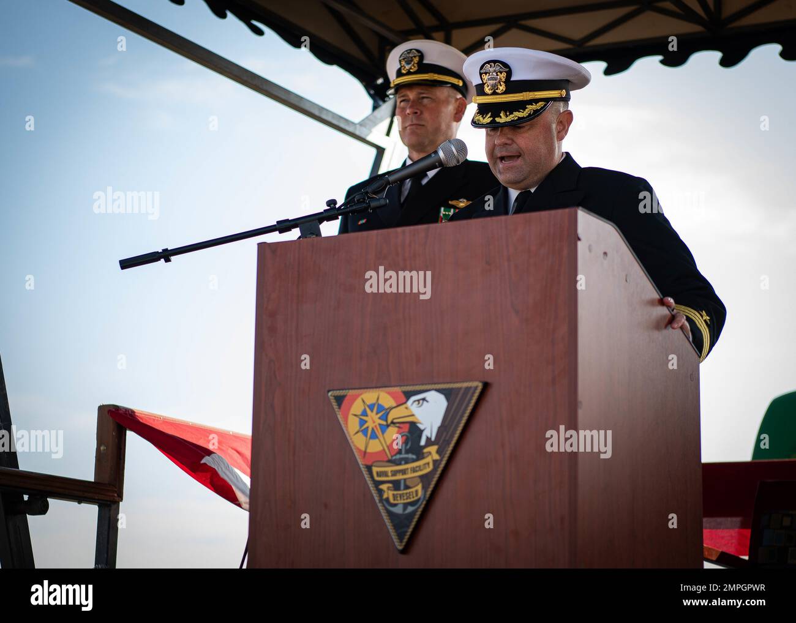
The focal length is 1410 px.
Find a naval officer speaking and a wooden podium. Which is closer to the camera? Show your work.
Naval officer speaking: pixel (567, 183), depth: about 286.9 cm
Wooden podium: pixel (532, 389), depth: about 212.9 cm
Compare the depths: 212.9 < 286.9
Closer: wooden podium
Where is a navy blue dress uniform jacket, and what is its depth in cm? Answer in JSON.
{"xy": [636, 231], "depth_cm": 281.7}
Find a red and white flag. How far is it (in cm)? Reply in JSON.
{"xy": [196, 450], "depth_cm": 378.1}
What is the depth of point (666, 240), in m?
2.78
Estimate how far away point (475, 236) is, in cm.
221.5
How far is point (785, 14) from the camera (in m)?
5.08
